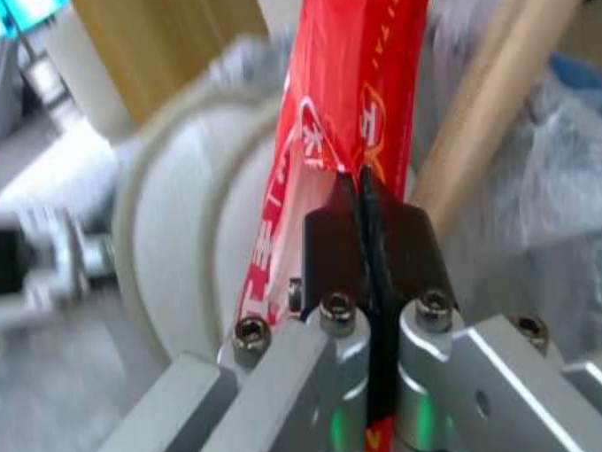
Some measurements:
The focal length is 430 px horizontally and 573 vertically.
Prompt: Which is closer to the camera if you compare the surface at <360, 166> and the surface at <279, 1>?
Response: The surface at <360, 166>.

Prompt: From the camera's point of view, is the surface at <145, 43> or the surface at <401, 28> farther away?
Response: The surface at <145, 43>.

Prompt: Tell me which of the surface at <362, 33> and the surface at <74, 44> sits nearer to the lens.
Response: The surface at <362, 33>.

